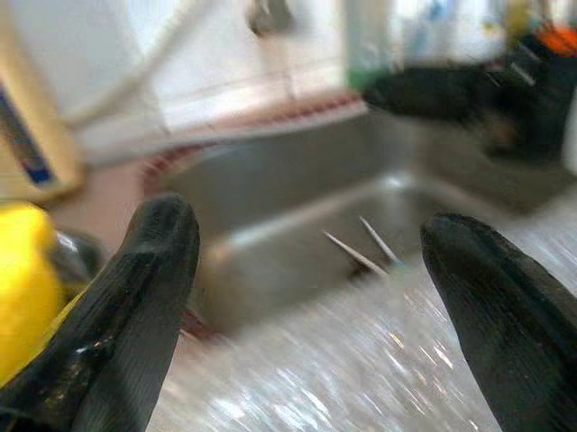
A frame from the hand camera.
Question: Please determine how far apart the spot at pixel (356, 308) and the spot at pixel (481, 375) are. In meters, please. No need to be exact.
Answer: 0.06 m

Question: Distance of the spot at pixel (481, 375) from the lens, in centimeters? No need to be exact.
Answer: 8 cm

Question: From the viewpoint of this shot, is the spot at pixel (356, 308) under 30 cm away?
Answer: yes

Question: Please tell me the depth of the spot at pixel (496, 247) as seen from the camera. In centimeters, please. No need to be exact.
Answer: 8 cm

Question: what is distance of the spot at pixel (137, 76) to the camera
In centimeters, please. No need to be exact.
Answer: 44 cm

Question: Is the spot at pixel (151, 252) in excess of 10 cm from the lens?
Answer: no

